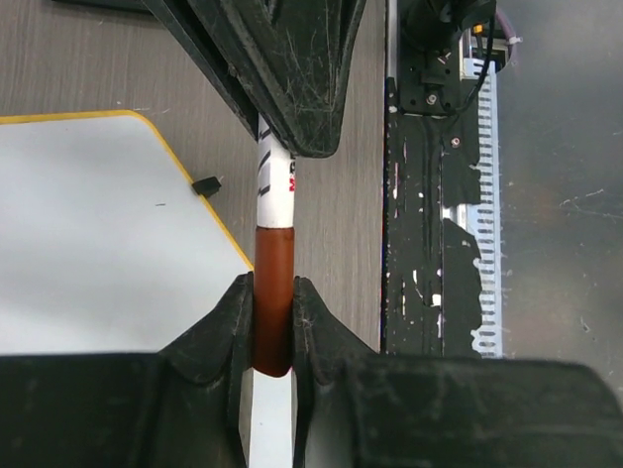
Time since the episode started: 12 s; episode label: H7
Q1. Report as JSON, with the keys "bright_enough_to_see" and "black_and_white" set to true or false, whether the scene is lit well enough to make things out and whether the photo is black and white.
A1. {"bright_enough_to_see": true, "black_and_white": false}

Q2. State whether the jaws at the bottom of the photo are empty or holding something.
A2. They are holding the reddish-brown end of a white, pen-like object.

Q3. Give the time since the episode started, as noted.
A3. 12 s

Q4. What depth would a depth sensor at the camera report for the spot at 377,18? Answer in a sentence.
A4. The spot at 377,18 is at a depth of 20 in.

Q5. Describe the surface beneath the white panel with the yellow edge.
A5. It is a grey-brown surface with a wood-grain look.

